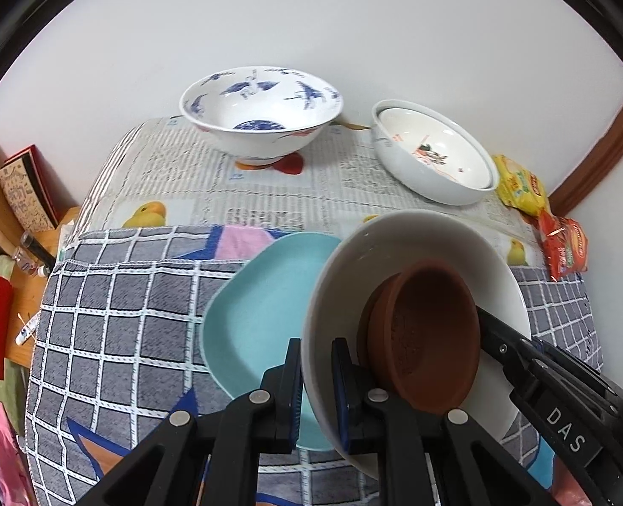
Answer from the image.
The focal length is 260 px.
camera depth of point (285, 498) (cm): 12.6
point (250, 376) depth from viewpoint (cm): 16.9
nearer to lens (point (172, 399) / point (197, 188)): point (172, 399)
